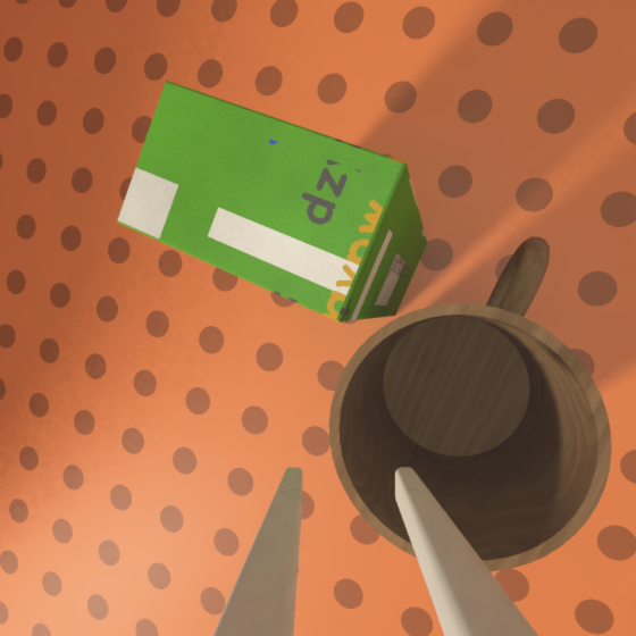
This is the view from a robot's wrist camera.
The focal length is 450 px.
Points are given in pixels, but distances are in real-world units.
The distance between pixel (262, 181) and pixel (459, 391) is 0.189 metres.
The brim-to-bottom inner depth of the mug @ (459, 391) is 0.114 metres.
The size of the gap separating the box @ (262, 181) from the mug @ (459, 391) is 0.007 metres.
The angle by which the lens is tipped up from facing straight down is 16 deg.
